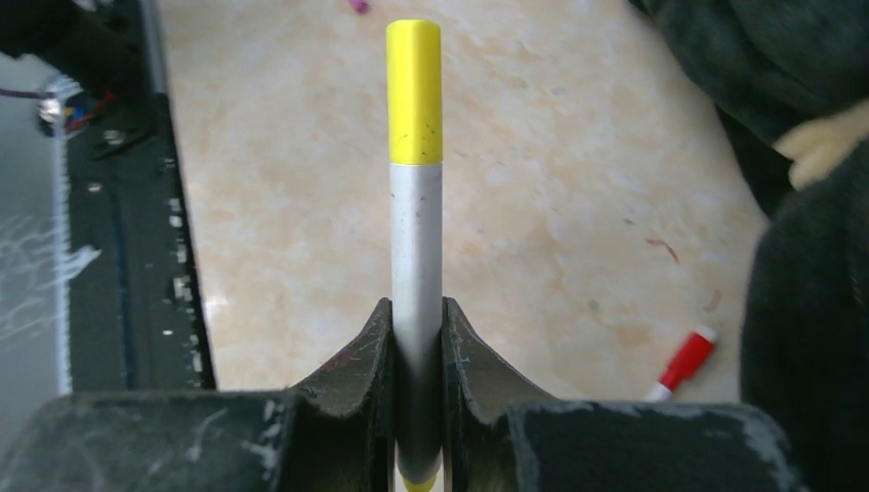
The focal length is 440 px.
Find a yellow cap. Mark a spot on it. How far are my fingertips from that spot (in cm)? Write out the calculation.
Where the fingertips would meet: at (422, 310), depth ≈ 14.9 cm
Yellow cap: at (411, 33), depth ≈ 9.2 cm
Forward = object depth - fingertip depth = 9.2 - 14.9 = -5.7 cm
Right of the fingertips ≈ -0.1 cm
Down from the fingertips ≈ -6.6 cm
Straight-line distance = √(forward² + right² + down²) = √((-5.7)² + (-0.1)² + (-6.6)²) = 8.7 cm
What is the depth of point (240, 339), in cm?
32.6
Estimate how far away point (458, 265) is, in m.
0.297
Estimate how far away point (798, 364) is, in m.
0.162
